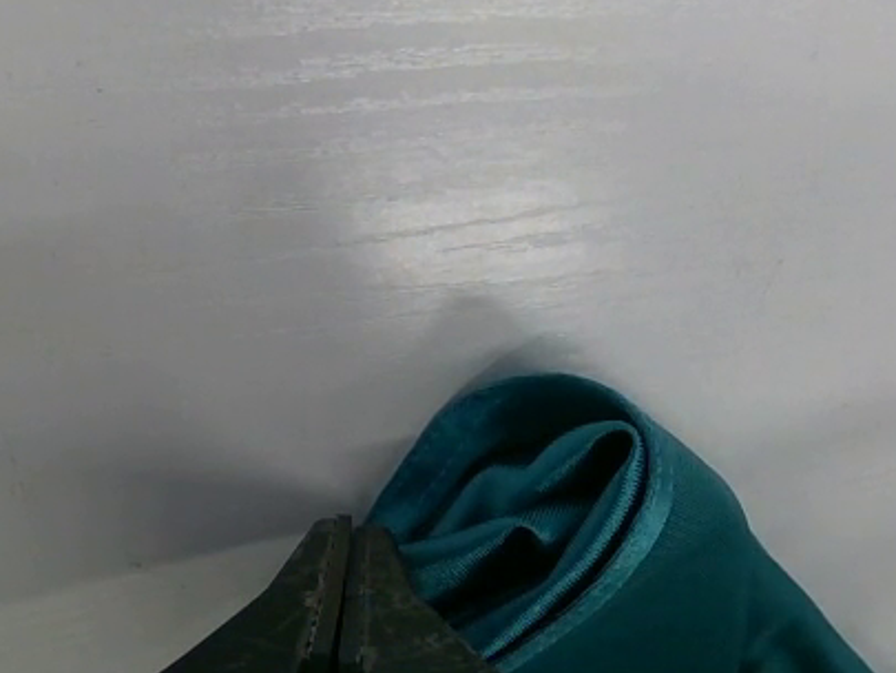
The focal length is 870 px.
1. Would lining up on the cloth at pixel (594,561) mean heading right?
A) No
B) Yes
B
